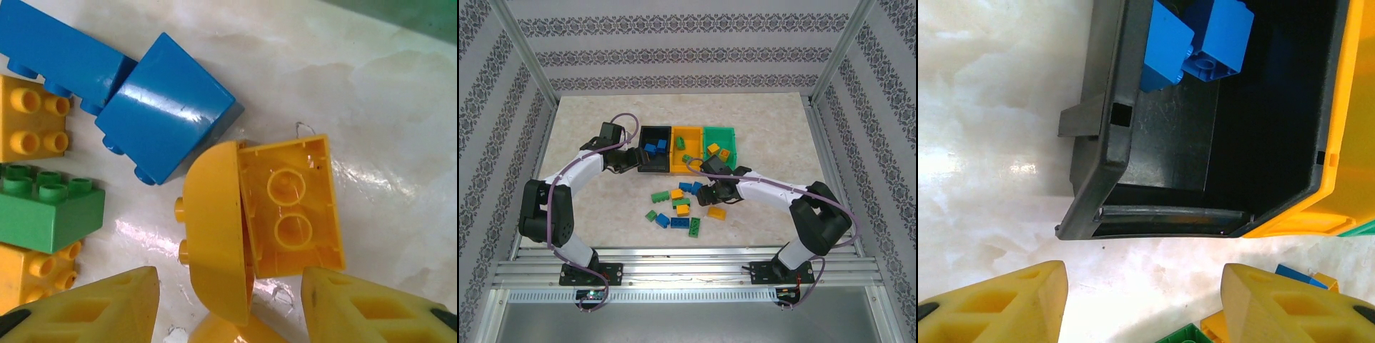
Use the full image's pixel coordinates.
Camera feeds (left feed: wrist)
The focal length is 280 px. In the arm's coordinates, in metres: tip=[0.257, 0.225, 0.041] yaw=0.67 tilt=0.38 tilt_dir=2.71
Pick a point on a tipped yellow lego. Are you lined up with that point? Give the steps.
Tipped yellow lego: pixel (289, 207)
Spot straight below the gripper: (230, 280)
Offset right in the image ≈ 0.019 m
Offset up in the image ≈ 0.023 m
Image right, in the arm's axes = (cos(yaw), sin(yaw)) = (cos(0.67), sin(0.67)) = (0.784, 0.621)
Image up, in the arm's axes = (-sin(yaw), cos(yaw)) = (-0.621, 0.784)
Move = offset right · image right + offset up · image up = 0.019 · (0.784, 0.621) + 0.023 · (-0.621, 0.784) = (0.001, 0.030) m
Goal = tip + move = (0.257, 0.225) + (0.001, 0.030) = (0.258, 0.255) m
Distance to move = √(0.001² + 0.030²) = 0.030 m
Lined up (within 0.02 m)? 0.030 ≥ 0.02, so no
